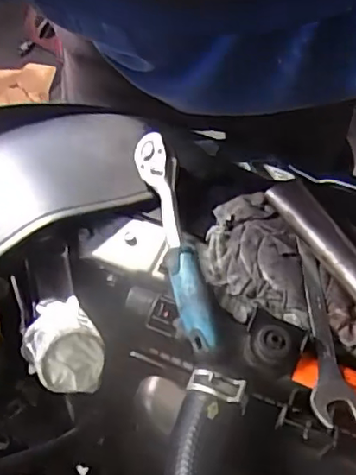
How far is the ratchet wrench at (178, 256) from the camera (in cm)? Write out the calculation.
Edge pixels: (147, 133), (211, 351)
Physical span across the view ≈ 20.7 cm
Span in the image = sqrt((211 - 147)^2 + (351 - 133)^2) = 227 px
Focal length ≈ 580 px
Distance from the camera = focal length * physical span / span in the image = 580 * 20.7 / 227 = 52.9 cm
